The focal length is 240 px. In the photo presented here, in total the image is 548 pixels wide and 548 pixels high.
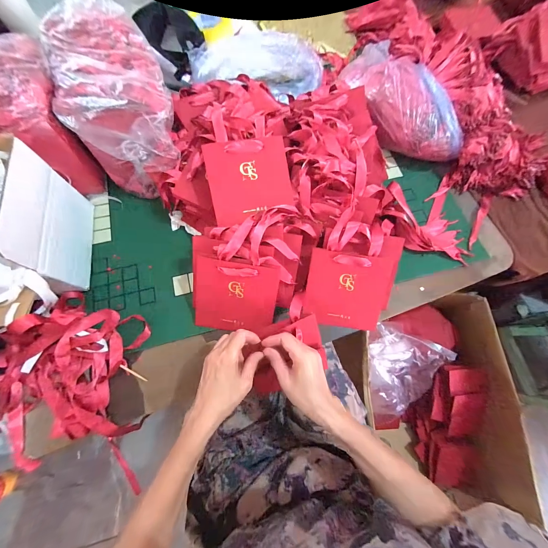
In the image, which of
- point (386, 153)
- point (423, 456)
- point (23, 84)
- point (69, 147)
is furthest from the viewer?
point (423, 456)

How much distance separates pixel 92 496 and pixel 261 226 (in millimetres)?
1075

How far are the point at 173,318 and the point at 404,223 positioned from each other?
0.52m

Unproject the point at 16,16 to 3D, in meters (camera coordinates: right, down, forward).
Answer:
(-0.511, -0.511, 0.482)

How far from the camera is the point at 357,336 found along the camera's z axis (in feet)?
2.52

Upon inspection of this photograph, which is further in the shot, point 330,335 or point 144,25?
point 144,25

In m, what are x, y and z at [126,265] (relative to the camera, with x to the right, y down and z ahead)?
(-0.293, -0.017, 0.483)

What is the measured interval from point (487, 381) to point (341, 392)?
1.788 feet

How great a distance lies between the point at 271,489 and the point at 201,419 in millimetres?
216

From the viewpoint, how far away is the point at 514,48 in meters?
0.66

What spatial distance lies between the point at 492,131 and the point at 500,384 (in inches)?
25.94

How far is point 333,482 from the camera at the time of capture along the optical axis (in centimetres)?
40.3

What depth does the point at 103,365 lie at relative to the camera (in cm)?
40.4

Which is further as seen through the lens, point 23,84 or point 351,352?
point 351,352

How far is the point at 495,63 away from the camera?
2.300 feet

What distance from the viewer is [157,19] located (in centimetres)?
58.3

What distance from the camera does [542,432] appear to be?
822 millimetres

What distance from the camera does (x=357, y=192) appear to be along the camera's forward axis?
1.460 feet

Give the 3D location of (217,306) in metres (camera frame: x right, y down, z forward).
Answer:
(-0.101, 0.058, 0.436)

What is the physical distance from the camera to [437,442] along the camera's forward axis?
2.484ft

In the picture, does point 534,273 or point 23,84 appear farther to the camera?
point 534,273

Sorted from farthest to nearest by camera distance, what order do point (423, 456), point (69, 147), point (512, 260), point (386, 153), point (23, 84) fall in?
point (423, 456) → point (386, 153) → point (512, 260) → point (69, 147) → point (23, 84)

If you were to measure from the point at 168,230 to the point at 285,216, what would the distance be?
0.894 ft
